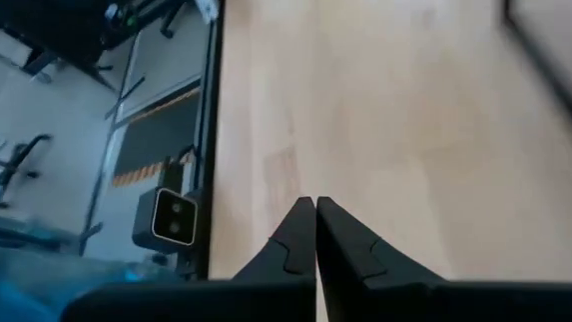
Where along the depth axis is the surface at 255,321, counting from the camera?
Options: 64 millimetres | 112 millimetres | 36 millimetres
36 millimetres

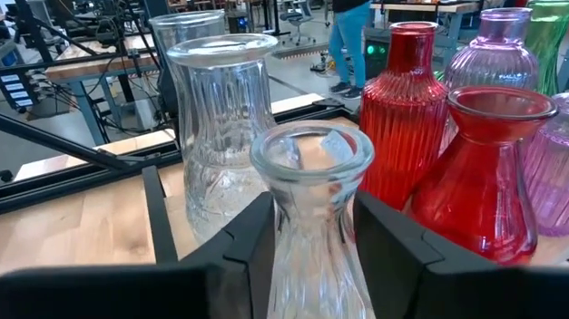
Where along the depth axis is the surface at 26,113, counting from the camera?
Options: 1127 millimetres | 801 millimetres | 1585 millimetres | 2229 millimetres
1585 millimetres

